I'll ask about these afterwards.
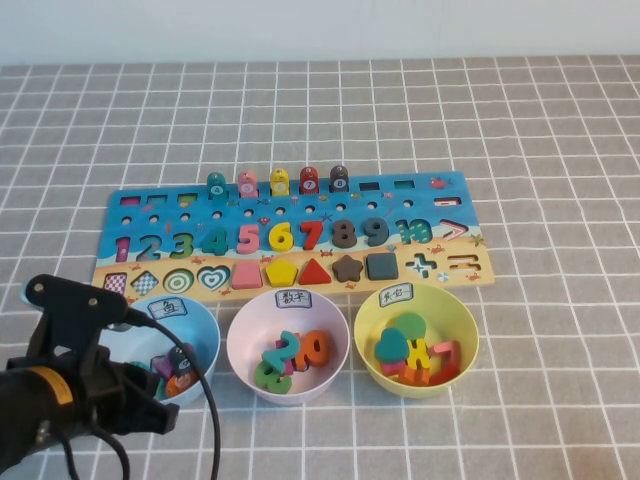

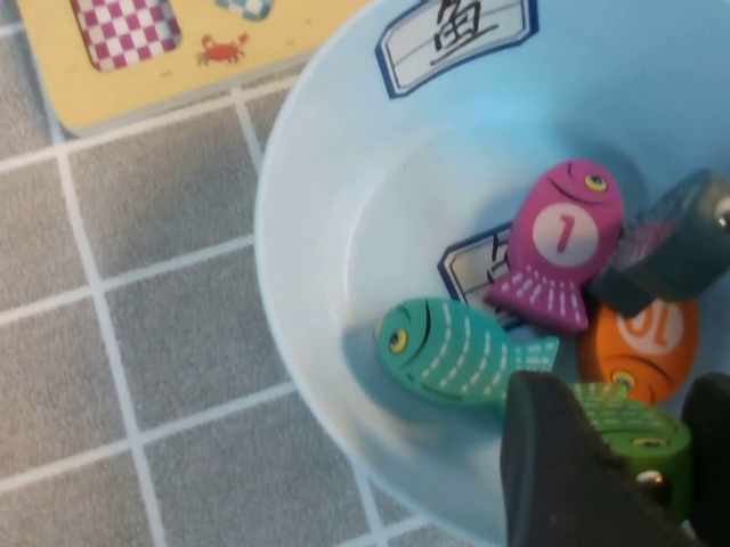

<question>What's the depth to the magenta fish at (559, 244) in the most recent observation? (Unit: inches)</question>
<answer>about 6.3 inches</answer>
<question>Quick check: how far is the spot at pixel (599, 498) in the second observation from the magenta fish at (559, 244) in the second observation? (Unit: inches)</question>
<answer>about 3.7 inches</answer>
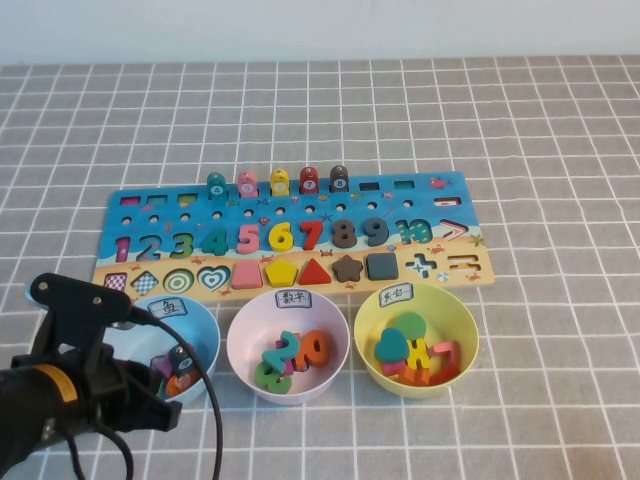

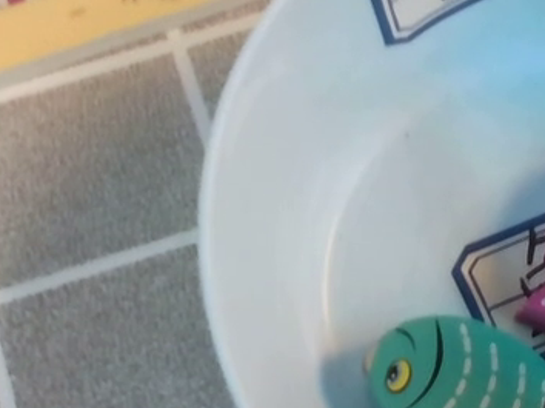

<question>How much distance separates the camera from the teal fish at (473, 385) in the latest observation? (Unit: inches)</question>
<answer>about 5.6 inches</answer>
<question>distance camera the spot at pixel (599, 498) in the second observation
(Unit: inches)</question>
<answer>about 2.9 inches</answer>
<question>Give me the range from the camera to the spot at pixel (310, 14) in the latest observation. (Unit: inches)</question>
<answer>about 5.6 inches</answer>
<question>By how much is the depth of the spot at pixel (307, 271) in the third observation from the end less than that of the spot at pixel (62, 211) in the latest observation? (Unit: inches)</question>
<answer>1.1 inches</answer>
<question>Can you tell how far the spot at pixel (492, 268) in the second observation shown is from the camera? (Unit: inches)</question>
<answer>about 6.7 inches</answer>
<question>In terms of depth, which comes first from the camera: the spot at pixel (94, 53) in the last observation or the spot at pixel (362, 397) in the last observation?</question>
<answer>the spot at pixel (362, 397) in the last observation</answer>
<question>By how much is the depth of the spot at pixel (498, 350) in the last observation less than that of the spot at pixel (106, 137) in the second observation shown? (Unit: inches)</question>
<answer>1.4 inches</answer>
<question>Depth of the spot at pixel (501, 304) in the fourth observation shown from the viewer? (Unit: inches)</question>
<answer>about 6.3 inches</answer>
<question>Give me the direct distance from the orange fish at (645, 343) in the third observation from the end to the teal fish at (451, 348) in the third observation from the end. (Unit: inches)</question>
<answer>about 1.7 inches</answer>
